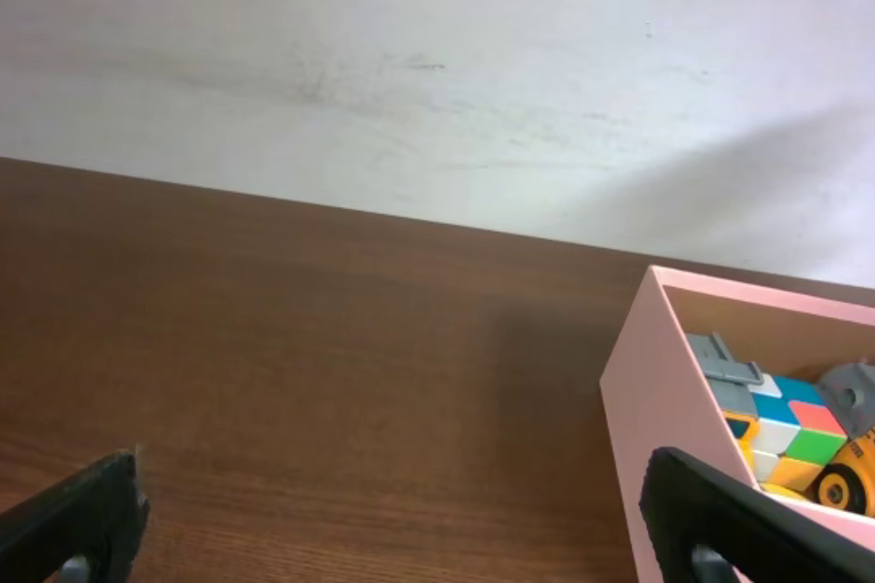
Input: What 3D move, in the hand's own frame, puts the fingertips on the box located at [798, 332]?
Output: right by 26 centimetres; down by 10 centimetres; forward by 23 centimetres
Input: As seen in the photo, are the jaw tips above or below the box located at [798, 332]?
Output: below
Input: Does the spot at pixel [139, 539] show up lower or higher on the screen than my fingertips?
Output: lower
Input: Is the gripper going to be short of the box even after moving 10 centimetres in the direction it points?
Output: yes
